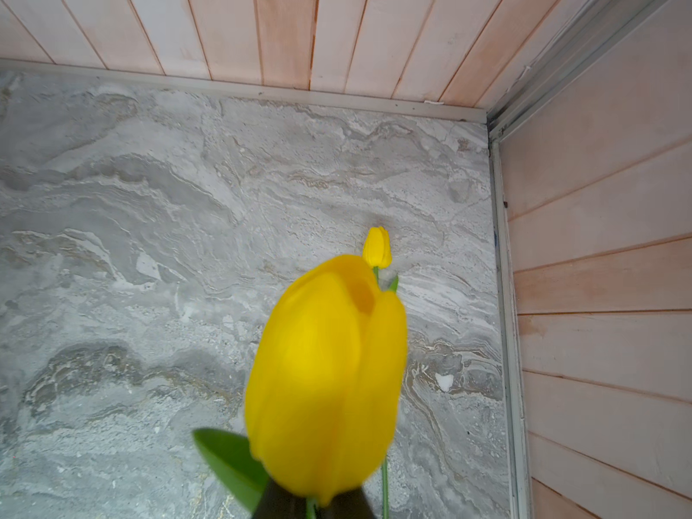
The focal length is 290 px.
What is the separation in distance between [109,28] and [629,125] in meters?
0.559

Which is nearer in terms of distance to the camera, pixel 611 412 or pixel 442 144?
pixel 611 412

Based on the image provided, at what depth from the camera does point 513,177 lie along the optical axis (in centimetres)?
44.7

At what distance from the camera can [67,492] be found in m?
0.259

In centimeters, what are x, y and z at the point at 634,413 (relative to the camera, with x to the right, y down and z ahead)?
(26.1, 13.1, 29.8)

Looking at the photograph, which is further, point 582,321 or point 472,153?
point 472,153

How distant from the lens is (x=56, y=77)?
331 millimetres

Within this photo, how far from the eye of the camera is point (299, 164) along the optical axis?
365mm

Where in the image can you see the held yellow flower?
(325, 382)

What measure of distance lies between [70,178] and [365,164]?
0.362 m

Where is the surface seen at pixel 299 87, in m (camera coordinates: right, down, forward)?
(-0.065, -0.218, 0.386)

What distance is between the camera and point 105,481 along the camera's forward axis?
0.875ft

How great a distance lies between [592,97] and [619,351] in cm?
24.5

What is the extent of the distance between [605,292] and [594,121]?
0.167 meters

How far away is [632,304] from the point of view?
0.303 m

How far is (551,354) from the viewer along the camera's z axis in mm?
381

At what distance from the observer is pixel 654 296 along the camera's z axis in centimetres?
28.6
